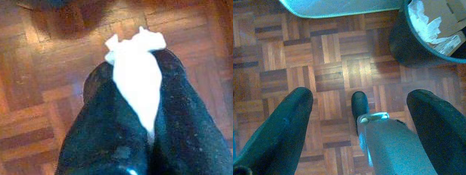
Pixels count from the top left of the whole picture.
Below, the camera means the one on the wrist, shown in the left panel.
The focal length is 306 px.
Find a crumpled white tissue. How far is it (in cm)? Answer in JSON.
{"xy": [136, 73], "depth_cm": 6.6}
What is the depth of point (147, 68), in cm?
6.7
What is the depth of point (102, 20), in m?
0.631
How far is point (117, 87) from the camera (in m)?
0.063
